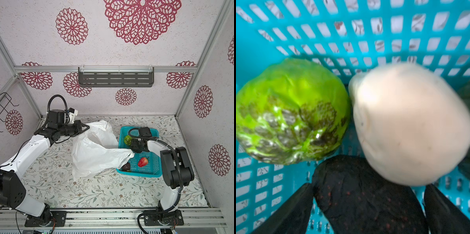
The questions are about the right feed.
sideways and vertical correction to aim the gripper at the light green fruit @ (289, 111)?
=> Move the gripper 4 cm to the left and 6 cm up.
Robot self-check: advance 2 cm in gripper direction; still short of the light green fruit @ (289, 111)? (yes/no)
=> No.
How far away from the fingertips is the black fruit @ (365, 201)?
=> approx 2 cm
